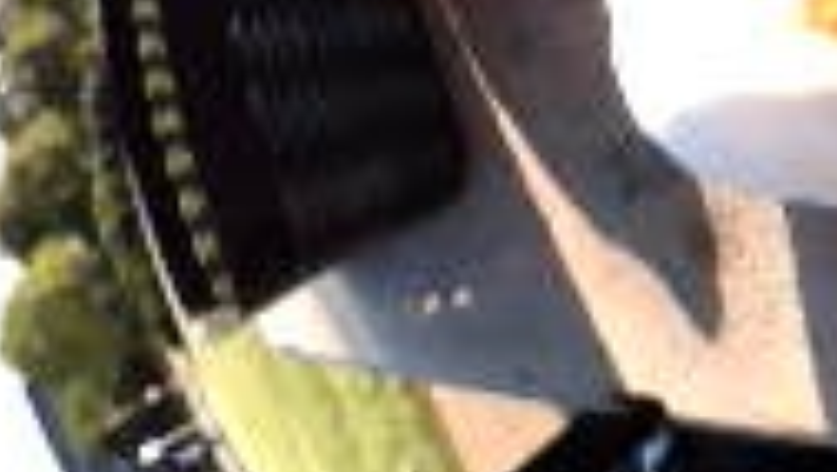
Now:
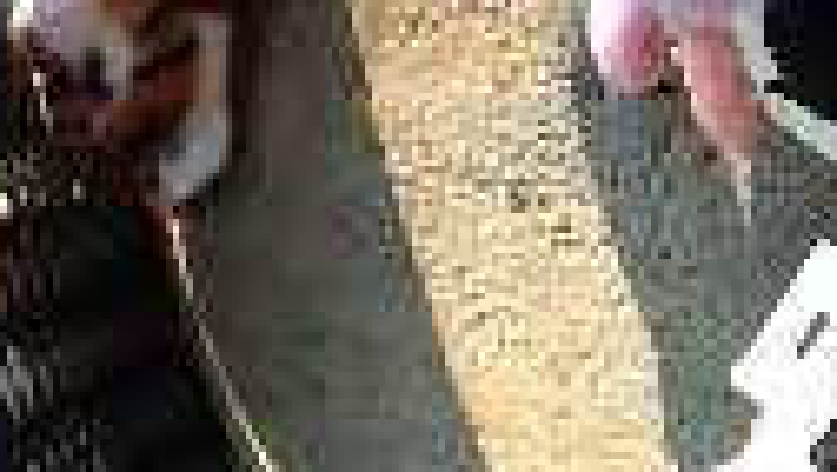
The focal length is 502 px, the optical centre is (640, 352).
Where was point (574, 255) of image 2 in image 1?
out of view
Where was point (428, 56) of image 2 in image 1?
out of view
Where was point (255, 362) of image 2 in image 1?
[509, 9]
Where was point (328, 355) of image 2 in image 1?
out of view
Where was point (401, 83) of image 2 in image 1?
out of view
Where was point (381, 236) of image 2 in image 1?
out of view
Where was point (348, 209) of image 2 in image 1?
out of view
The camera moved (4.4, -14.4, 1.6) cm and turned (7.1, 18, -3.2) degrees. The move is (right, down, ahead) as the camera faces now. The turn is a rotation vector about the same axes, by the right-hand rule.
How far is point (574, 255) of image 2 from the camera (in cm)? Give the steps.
Match in image 1: out of view, so can't triangulate
Depth ≈ 11.6 cm
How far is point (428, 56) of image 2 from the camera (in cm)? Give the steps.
Match in image 1: out of view, so can't triangulate
Depth ≈ 11.0 cm
